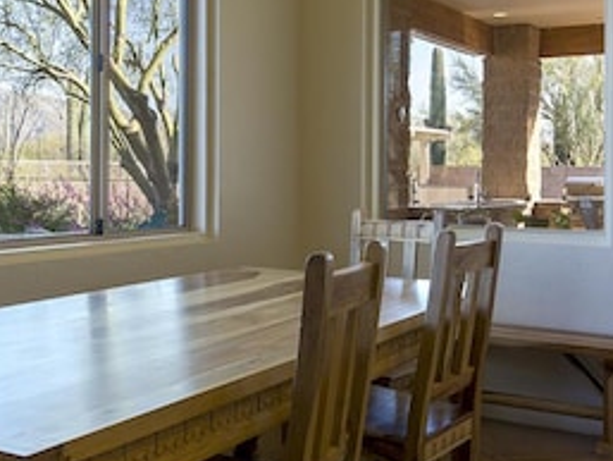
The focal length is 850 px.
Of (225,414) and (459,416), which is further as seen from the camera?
(459,416)

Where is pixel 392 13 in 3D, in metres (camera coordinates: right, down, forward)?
(0.45, -1.15, 4.47)

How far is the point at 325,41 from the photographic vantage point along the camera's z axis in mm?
4486

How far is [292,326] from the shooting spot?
87.1 inches

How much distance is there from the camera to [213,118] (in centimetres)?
402

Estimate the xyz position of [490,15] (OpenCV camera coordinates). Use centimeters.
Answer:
(92, -108, 424)

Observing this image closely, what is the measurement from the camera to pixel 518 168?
4166mm

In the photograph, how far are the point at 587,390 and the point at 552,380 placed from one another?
162 millimetres

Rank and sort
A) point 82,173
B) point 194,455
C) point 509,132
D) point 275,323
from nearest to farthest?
point 194,455, point 275,323, point 82,173, point 509,132

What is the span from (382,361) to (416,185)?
226cm

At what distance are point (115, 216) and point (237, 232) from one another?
715mm

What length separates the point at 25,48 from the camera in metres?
3.19

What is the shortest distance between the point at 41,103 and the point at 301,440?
212cm

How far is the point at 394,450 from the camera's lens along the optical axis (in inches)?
91.8

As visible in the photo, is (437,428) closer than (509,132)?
Yes

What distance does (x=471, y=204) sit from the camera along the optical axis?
435cm

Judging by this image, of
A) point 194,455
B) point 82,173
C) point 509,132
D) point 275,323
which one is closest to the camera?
point 194,455

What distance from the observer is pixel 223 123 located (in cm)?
404

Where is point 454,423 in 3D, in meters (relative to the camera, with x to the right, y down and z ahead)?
(0.43, 0.56, 2.50)

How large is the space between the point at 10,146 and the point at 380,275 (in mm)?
1892

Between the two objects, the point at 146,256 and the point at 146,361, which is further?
the point at 146,256

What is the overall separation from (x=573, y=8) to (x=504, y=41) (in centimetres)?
37

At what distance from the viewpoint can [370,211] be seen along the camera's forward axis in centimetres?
445
